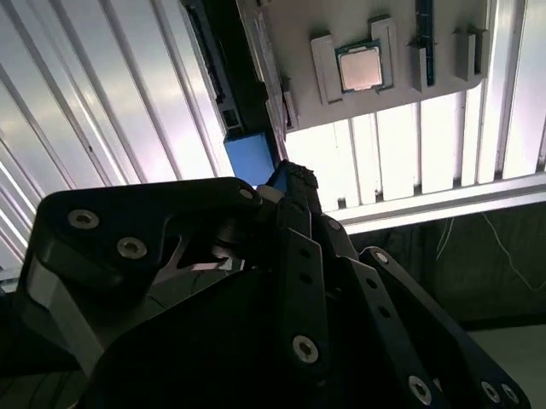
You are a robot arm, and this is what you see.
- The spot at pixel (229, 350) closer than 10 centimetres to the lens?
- Yes
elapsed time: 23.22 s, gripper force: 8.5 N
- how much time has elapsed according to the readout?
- 23.22 s
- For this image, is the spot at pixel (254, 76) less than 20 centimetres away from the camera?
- Yes
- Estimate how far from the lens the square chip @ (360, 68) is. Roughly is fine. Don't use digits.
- Twenty-seven centimetres
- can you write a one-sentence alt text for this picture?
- a black robot gripper in front of a ridged metal surface, with a square chip on a grey fixture near the top.
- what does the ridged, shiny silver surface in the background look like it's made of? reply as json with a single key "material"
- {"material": "metal"}
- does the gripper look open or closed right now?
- it looks closed
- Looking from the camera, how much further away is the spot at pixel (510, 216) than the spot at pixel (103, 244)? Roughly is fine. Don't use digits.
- One hundred twenty-eight centimetres
